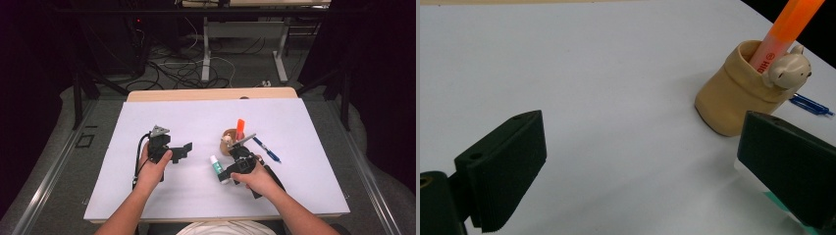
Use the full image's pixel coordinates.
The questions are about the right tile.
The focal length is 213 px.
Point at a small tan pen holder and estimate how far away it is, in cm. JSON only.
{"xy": [738, 93], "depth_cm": 19.8}
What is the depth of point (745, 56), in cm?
23.0
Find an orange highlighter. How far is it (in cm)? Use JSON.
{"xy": [779, 33], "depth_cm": 20.0}
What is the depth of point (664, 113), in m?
0.232
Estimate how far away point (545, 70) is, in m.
0.228
